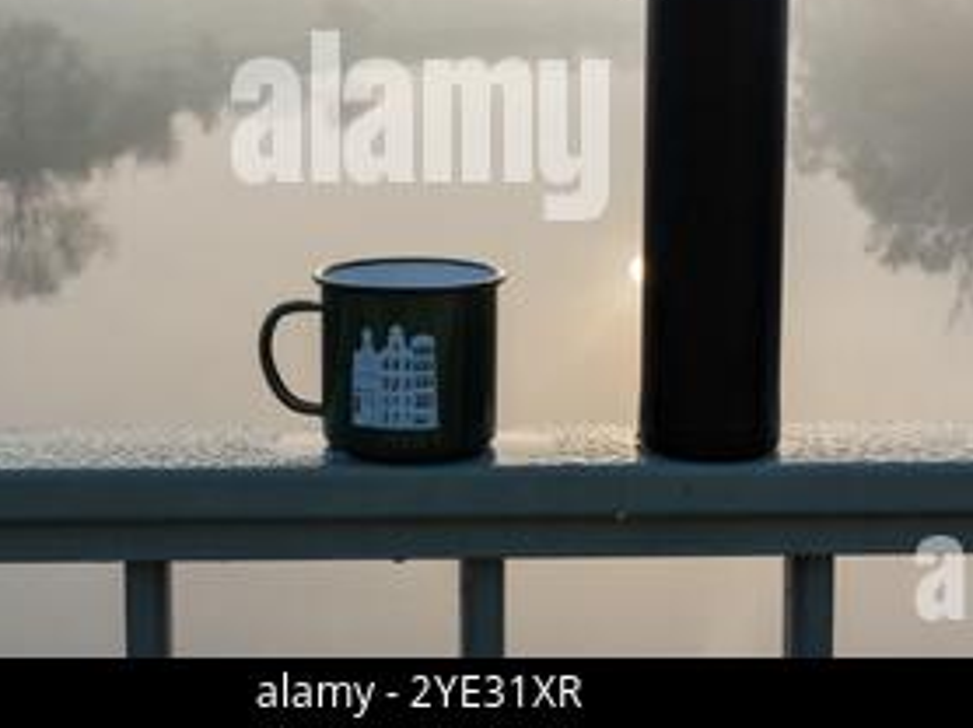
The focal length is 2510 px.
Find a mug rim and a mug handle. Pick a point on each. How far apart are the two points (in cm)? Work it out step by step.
Mug rim: pixel (411, 260), depth ≈ 110.2 cm
Mug handle: pixel (271, 358), depth ≈ 108.9 cm
Gap across the image ≈ 7.4 cm
Depth gap = 110.2 − 108.9 = 1.3 cm
Distance = √(gap across the image² + depth gap²) = √(7.4² + 1.3²) = 7.5 cm
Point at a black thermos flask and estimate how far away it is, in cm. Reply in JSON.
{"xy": [712, 169], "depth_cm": 105.0}
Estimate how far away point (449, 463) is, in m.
1.037
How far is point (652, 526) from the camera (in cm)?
103.3
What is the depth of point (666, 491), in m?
1.025
